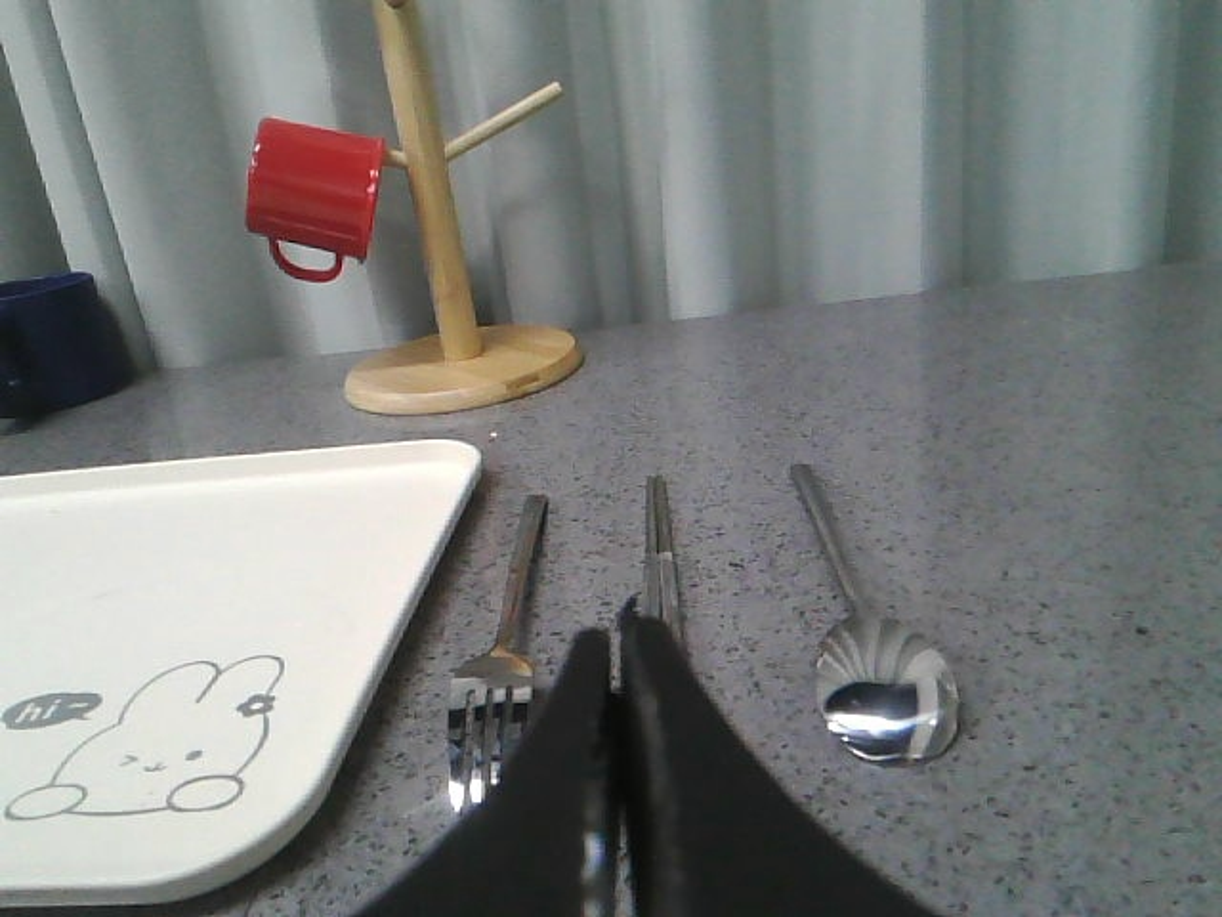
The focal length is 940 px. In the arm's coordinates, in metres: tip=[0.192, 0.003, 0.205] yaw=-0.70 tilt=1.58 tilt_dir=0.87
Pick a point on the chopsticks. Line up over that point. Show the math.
Chopsticks: pixel (659, 537)
Going straight down, the gripper lands: below the image
Gap right in the image ~ 0.003 m
Gap up in the image ~ 0.228 m
Image right, in the arm's axes = (cos(yaw), sin(yaw)) = (cos(-0.70), sin(-0.70)) = (0.765, -0.644)
Image up, in the arm's axes = (-sin(yaw), cos(yaw)) = (0.644, 0.765)
Move = gap right * image right + gap up * image up = 0.003 * (0.765, -0.644) + 0.228 * (0.644, 0.765) = (0.149, 0.172) m
New position = tip + move = (0.192, 0.003) + (0.149, 0.172) = (0.341, 0.175) m
Distance to move = sqrt(0.149**2 + 0.172**2) = 0.228 m
Lined up to begin with (within 0.02 m)? 0.228 >= 0.02, so no
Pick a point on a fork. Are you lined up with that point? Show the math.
Fork: pixel (510, 619)
Going straight down, the gripper lands: below the image
Gap right in the image ~ -0.050 m
Gap up in the image ~ 0.177 m
Image right, in the arm's axes = (cos(yaw), sin(yaw)) = (cos(-0.70), sin(-0.70)) = (0.765, -0.644)
Image up, in the arm's axes = (-sin(yaw), cos(yaw)) = (0.644, 0.765)
Move = gap right * image right + gap up * image up = -0.050 * (0.765, -0.644) + 0.177 * (0.644, 0.765) = (0.076, 0.168) m
New position = tip + move = (0.192, 0.003) + (0.076, 0.168) = (0.268, 0.171) m
Distance to move = sqrt(0.076**2 + 0.168**2) = 0.184 m
Lined up (within 0.02 m)? 0.184 >= 0.02, so no
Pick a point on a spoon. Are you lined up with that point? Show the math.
Spoon: pixel (883, 694)
Going straight down, the gripper lands: below the image
Gap right in the image ~ 0.058 m
Gap up in the image ~ 0.114 m
Image right, in the arm's axes = (cos(yaw), sin(yaw)) = (cos(-0.70), sin(-0.70)) = (0.765, -0.644)
Image up, in the arm's axes = (-sin(yaw), cos(yaw)) = (0.644, 0.765)
Move = gap right * image right + gap up * image up = 0.058 * (0.765, -0.644) + 0.114 * (0.644, 0.765) = (0.118, 0.050) m
New position = tip + move = (0.192, 0.003) + (0.118, 0.050) = (0.310, 0.053) m
Distance to move = sqrt(0.118**2 + 0.050**2) = 0.128 m
Lined up (within 0.02 m)? 0.128 >= 0.02, so no
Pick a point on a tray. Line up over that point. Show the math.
Tray: pixel (212, 554)
Going straight down, the gripper lands: below the image
Gap right in the image ~ -0.184 m
Gap up in the image ~ 0.254 m
Image right, in the arm's axes = (cos(yaw), sin(yaw)) = (cos(-0.70), sin(-0.70)) = (0.765, -0.644)
Image up, in the arm's axes = (-sin(yaw), cos(yaw)) = (0.644, 0.765)
Move = gap right * image right + gap up * image up = -0.184 * (0.765, -0.644) + 0.254 * (0.644, 0.765) = (0.023, 0.313) m
New position = tip + move = (0.192, 0.003) + (0.023, 0.313) = (0.215, 0.316) m
Distance to move = sqrt(0.023**2 + 0.313**2) = 0.314 m
Lined up to begin with (within 0.02 m)? 0.314 >= 0.02, so no
